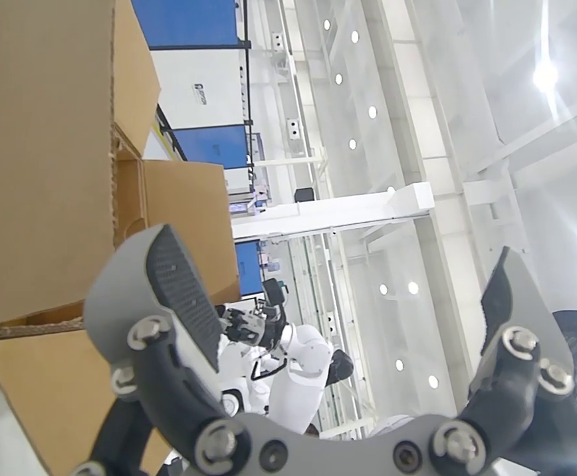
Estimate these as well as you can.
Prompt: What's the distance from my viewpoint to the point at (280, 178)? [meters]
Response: approx. 6.76 m

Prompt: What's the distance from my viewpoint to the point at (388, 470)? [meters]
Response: approx. 0.06 m

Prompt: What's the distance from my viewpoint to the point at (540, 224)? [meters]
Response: approx. 3.71 m

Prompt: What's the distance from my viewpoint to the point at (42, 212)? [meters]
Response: approx. 0.15 m

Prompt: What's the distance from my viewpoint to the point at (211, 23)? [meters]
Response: approx. 2.62 m

